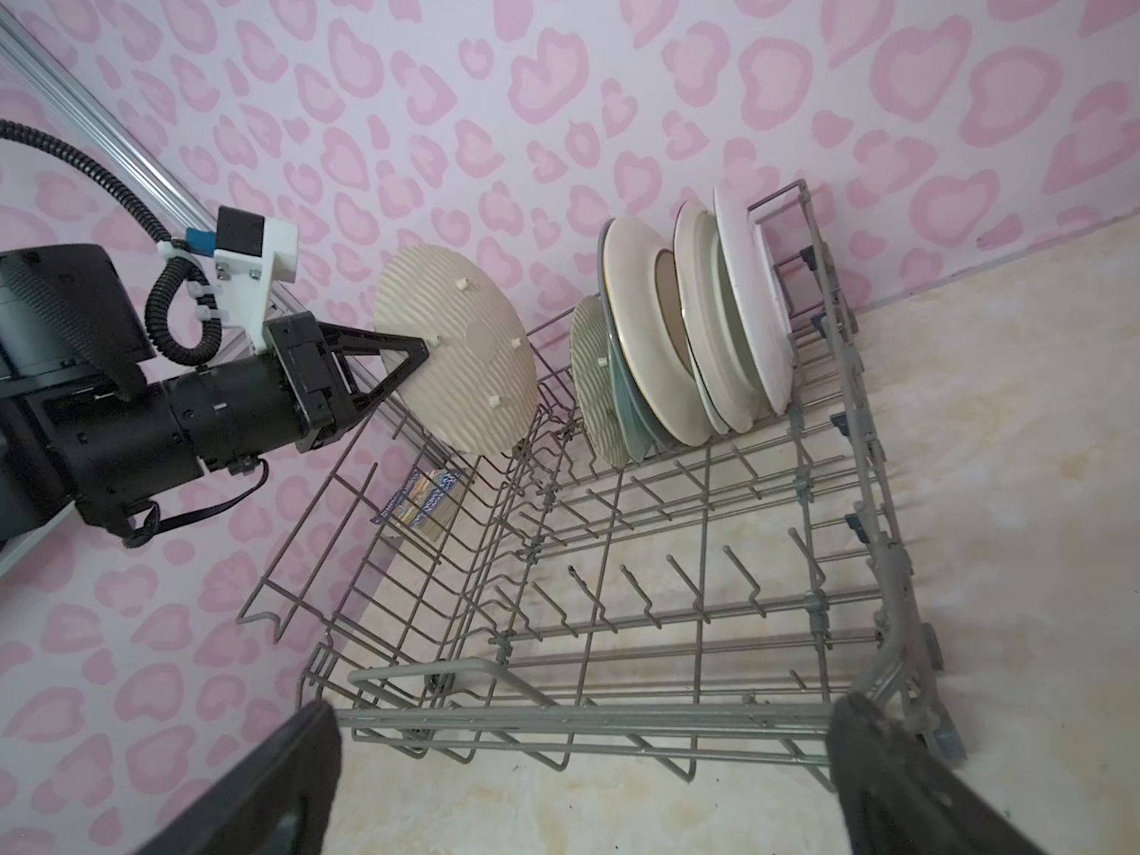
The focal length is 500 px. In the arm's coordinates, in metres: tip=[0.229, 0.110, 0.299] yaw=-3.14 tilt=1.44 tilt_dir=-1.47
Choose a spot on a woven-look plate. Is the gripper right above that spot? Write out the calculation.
Woven-look plate: at (464, 354)
Spot straight below the gripper: below the picture
Offset right in the picture ≈ -0.125 m
Offset up in the picture ≈ 0.322 m
Picture right, in the arm's axes = (cos(yaw), sin(yaw)) = (cos(-3.14), sin(-3.14)) = (-1.000, -0.002)
Picture up, in the arm's axes = (-sin(yaw), cos(yaw)) = (0.002, -1.000)
Move = offset right × picture right + offset up × picture up = -0.125 × (-1.000, -0.002) + 0.322 × (0.002, -1.000) = (0.126, -0.322) m
Goal = tip + move = (0.229, 0.110) + (0.126, -0.322) = (0.355, -0.212) m
Distance to move = √(0.126² + (-0.322)²) = 0.346 m
Lined up (within 0.02 m)? 0.346 ≥ 0.02, so no
